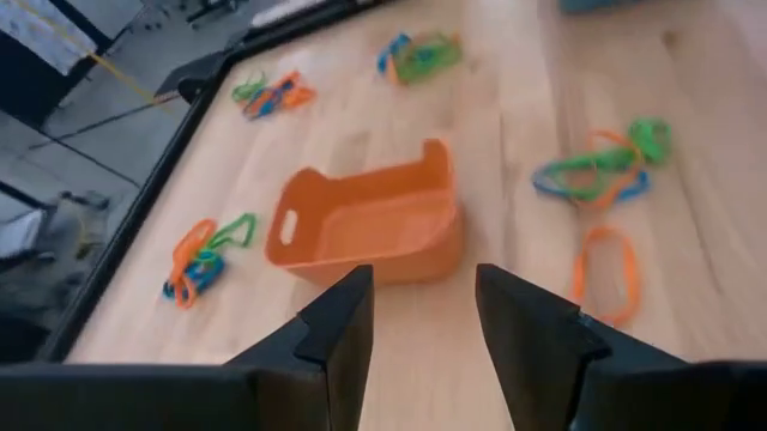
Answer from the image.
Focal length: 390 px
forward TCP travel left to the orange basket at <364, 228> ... 23 cm
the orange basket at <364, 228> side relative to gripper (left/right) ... left
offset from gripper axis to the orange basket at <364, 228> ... left 3 cm / down 7 cm
